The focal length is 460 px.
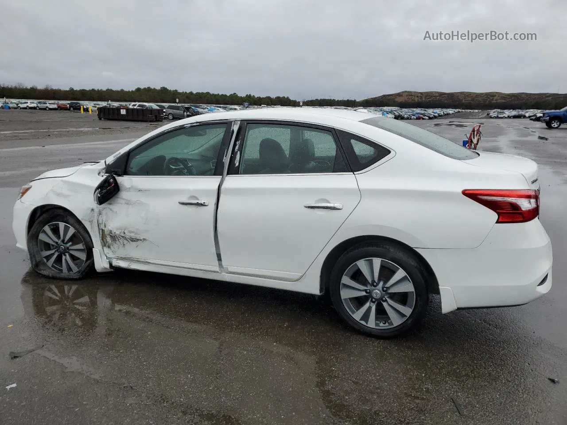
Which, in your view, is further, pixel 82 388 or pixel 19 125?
pixel 19 125

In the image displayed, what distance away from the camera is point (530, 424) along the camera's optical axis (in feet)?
8.21

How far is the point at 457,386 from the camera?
9.39ft

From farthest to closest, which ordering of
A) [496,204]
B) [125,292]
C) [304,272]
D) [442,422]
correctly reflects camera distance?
[125,292], [304,272], [496,204], [442,422]

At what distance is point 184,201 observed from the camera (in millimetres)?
3777

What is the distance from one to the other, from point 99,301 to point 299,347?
1911mm

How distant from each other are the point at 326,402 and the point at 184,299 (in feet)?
6.13

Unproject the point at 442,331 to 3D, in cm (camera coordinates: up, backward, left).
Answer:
(-93, -356, -123)

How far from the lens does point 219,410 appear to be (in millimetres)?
2643

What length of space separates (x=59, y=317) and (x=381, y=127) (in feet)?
9.91

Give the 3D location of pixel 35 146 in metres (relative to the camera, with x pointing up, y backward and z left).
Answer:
(2.56, -17.77, 9.59)

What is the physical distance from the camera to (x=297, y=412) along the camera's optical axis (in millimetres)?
2617

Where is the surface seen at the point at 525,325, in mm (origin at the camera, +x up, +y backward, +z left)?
(-906, -3680, -1937)

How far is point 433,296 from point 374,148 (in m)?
1.68

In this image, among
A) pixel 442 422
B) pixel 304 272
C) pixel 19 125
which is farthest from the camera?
pixel 19 125

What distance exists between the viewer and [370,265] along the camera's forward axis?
3.30m

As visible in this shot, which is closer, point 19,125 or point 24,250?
point 24,250

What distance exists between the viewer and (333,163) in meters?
3.44

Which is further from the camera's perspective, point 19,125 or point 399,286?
point 19,125

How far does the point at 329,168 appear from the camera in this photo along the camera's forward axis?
135 inches

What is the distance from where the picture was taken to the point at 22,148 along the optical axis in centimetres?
1670

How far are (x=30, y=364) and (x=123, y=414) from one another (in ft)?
3.13

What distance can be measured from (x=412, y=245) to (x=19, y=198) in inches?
152
